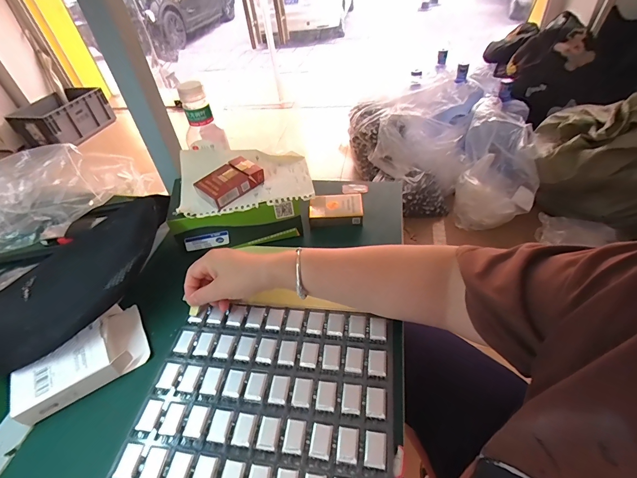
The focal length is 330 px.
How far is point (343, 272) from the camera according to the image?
0.383 meters

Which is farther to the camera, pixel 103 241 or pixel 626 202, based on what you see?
pixel 626 202

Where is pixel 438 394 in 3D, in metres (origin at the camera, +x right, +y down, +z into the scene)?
(0.251, 0.327, 0.700)

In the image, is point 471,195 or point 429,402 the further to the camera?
point 471,195

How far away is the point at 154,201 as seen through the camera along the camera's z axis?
582mm

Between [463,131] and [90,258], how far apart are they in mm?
1610

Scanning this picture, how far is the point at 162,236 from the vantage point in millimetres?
511

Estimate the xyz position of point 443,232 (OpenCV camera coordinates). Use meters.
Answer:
(0.556, -0.027, 1.480)

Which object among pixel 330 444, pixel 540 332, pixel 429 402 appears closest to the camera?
pixel 540 332

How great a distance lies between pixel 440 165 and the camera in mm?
1519

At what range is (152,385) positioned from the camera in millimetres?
381

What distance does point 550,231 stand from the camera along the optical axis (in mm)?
1214

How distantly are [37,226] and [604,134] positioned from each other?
158.2 centimetres

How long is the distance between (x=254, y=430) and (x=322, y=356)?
0.104m

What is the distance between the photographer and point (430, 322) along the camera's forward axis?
0.381 metres

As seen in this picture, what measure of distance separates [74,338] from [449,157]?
58.54 inches

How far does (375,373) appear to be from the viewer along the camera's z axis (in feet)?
1.215

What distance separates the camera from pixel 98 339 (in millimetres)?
399

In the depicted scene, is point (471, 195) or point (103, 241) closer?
point (103, 241)

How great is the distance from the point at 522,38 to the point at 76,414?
6.586 feet

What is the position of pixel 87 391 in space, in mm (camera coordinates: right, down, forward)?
(-263, 173, 378)

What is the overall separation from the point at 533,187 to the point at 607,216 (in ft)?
0.867

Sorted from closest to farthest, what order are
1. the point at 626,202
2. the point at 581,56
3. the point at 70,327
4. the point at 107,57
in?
1. the point at 70,327
2. the point at 107,57
3. the point at 626,202
4. the point at 581,56
